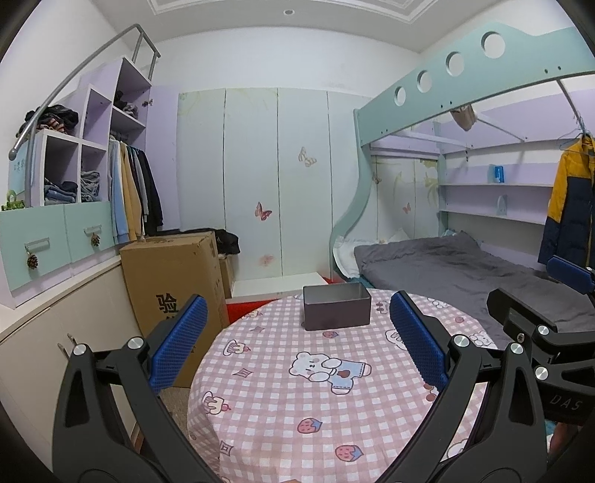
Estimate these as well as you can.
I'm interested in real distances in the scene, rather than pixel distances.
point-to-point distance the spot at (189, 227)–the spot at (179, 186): 0.31 m
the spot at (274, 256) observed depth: 1.68 m
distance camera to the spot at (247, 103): 1.50 m
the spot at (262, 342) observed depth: 0.41 m
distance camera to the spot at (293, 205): 1.66 m
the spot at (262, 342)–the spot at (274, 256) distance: 1.28 m
